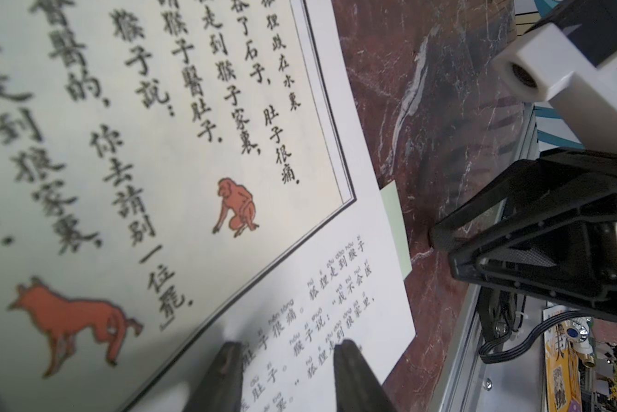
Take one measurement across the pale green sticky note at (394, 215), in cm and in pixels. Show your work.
True size ≈ 5.7 cm
Edges: (387, 184), (407, 274)
Size in the image = √((407 - 387)² + (274 - 184)²) = 92 px
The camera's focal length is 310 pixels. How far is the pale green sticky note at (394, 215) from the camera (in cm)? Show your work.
Depth = focal length · true size / size in the image = 310 · 5.7 / 92 = 19.2 cm
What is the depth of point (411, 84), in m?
0.196
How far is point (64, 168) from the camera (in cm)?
6.8
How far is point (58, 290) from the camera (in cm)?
6.7
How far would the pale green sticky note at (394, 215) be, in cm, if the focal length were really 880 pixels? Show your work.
Depth = focal length · true size / size in the image = 880 · 5.7 / 92 = 54.5 cm
